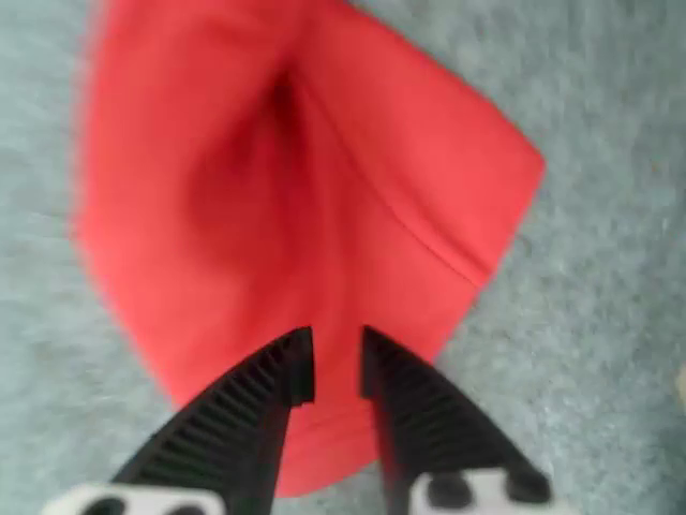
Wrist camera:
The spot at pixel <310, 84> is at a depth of 203 mm.
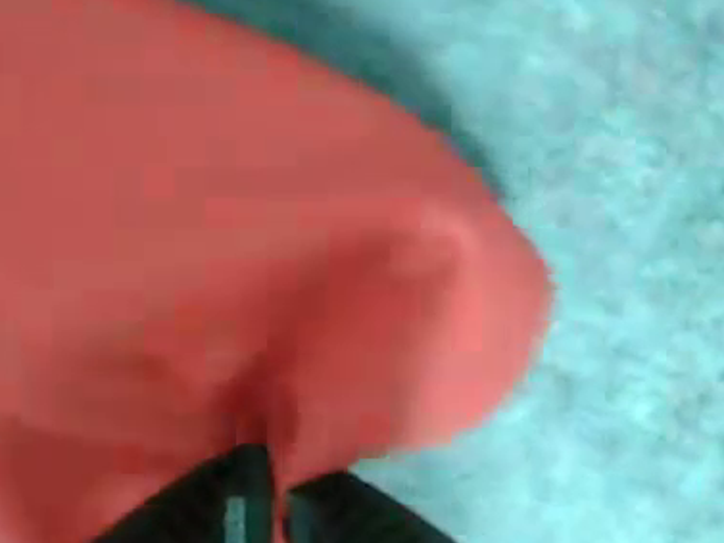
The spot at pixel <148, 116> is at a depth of 115 mm.
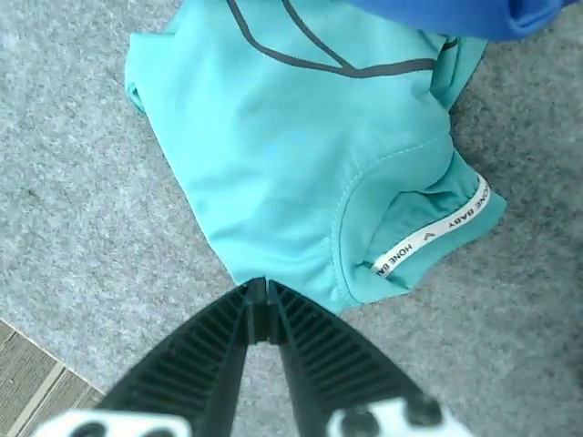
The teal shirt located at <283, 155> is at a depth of 178 mm.
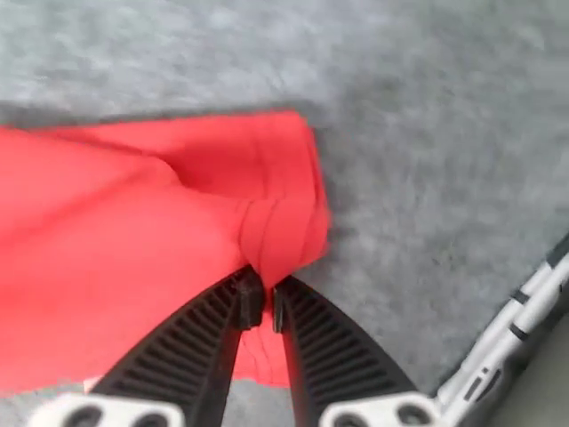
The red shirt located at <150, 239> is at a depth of 147 mm.
